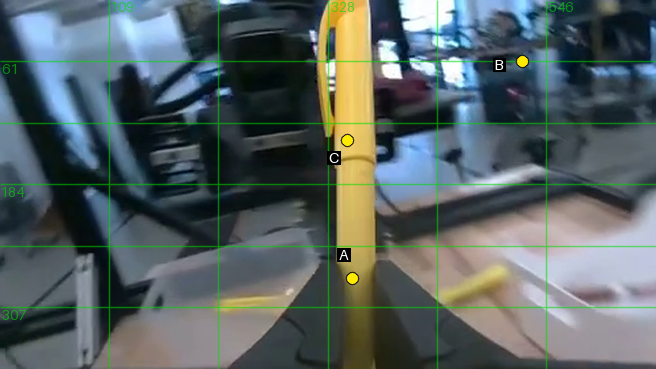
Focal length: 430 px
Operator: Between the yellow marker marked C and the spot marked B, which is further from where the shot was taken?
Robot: The spot marked B
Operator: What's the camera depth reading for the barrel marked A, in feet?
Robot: ~0.3 feet
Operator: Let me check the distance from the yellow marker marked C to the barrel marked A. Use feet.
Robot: ~0.1 feet
